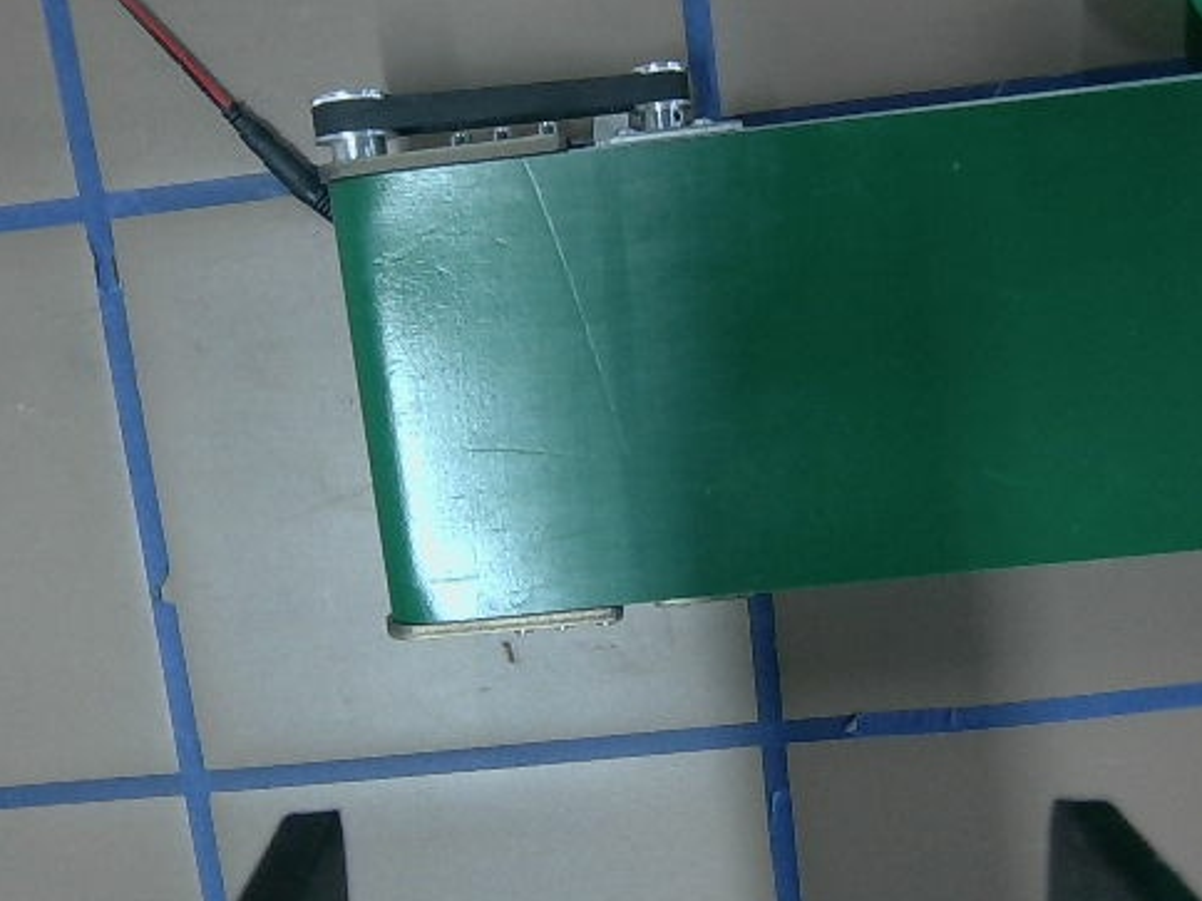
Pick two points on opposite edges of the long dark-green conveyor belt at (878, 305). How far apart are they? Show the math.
Actual span ≈ 14.7 cm
Edges: (858, 118), (909, 574)
Span in pixels = √((909 - 858)² + (574 - 118)²) = 459 px
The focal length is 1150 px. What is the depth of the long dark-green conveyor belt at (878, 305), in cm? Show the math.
Depth = focal length × actual span / span in pixels = 1150 × 14.7 / 459 = 36.8 cm
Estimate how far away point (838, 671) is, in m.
0.458
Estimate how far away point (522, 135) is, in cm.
37.9
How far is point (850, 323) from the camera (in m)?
0.366
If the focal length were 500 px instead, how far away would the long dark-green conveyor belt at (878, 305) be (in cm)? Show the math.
Depth = focal length × actual span / span in pixels = 500 × 14.7 / 459 = 16.0 cm
